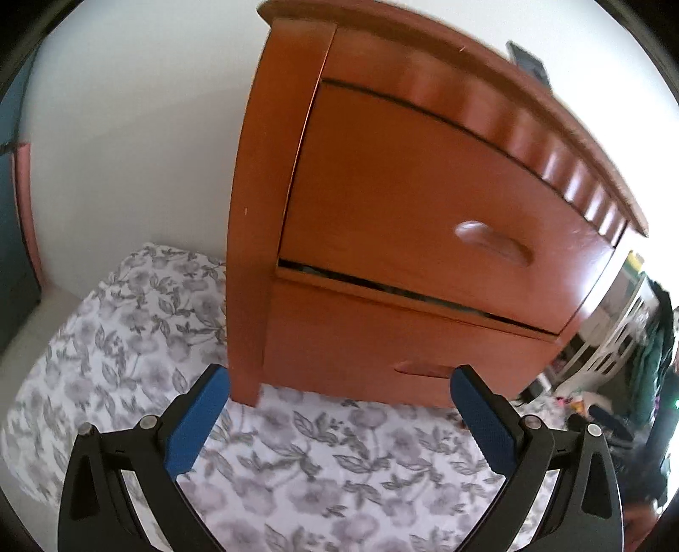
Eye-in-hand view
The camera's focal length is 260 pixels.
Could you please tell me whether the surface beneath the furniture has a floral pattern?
Yes, it does.

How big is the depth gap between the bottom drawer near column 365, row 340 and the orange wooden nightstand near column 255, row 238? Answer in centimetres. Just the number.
3.7

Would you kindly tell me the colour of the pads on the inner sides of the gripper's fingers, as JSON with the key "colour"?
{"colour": "blue"}

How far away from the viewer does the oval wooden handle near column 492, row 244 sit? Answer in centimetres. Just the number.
20.6

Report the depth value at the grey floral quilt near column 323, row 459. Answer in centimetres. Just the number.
32.3

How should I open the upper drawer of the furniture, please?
Please hook the fingertips into the oval recess on its front and pull it straight out gently.

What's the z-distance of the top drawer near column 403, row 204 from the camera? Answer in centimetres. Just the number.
19.0

